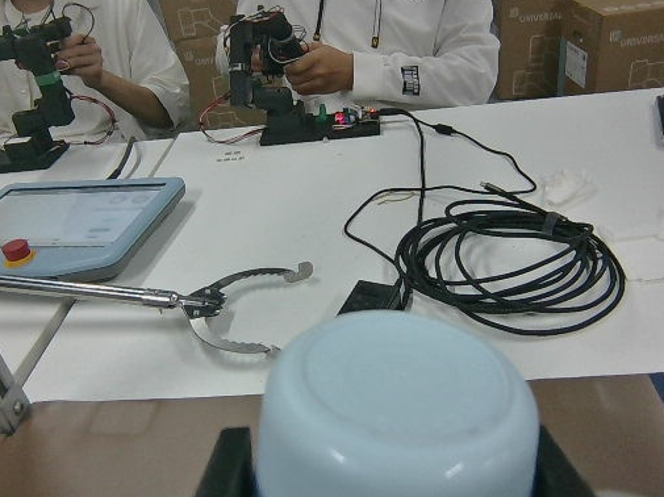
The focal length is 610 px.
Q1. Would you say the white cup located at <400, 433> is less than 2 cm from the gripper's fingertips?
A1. no

